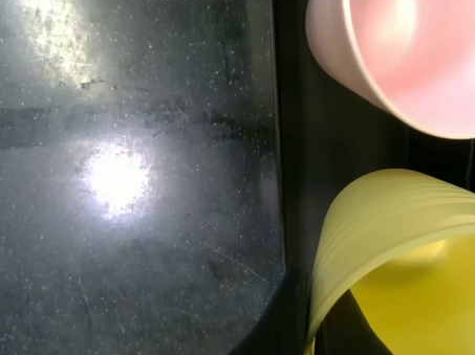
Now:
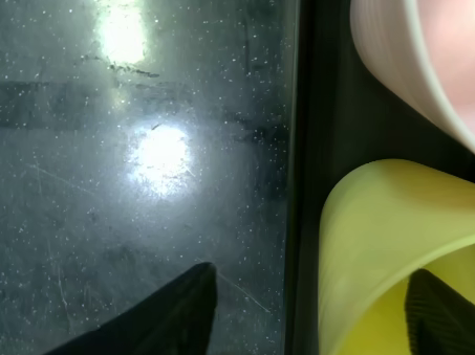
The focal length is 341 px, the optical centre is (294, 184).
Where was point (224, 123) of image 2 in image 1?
[213, 124]
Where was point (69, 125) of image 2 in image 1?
[81, 139]
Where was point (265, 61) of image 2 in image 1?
[242, 71]
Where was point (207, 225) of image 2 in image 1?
[206, 212]
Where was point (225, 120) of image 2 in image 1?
[214, 122]
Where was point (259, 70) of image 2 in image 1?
[238, 79]
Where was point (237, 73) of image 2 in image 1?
[220, 83]
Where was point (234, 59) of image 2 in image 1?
[217, 71]
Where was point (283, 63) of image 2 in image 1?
[257, 71]
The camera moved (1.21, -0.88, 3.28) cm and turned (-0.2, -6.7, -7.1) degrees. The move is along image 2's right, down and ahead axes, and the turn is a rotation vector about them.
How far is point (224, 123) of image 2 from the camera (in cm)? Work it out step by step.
In image 1: (213, 124)
Lens distortion: small
Corrected for the turn = (213, 124) rotated by (0.2, 6.7, 7.1) degrees = (262, 117)
Disparity in x = 262 - 224 = 38 px
Pixels from centre = 262 - 294 = -32 px
Depth = (focal length * move right - pixels from centre * move ahead) / disparity = (341 * 1.21 - (-32) * 3.28) / 38 = (412.61 - (-104.96)) / 38 = 517.57 / 38 = 13.6 cm
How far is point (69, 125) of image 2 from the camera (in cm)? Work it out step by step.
In image 1: (81, 139)
Lens distortion: small
Corrected for the turn = (81, 139) rotated by (0.2, 6.7, 7.1) degrees = (139, 119)
Disparity in x = 139 - 69 = 70 px
Pixels from centre = 139 - 294 = -155 px
Depth = (focal length * move right - pixels from centre * move ahead) / disparity = (341 * 1.21 - (-155) * 3.28) / 70 = (412.61 - (-508.4)) / 70 = 921.01 / 70 = 13.2 cm
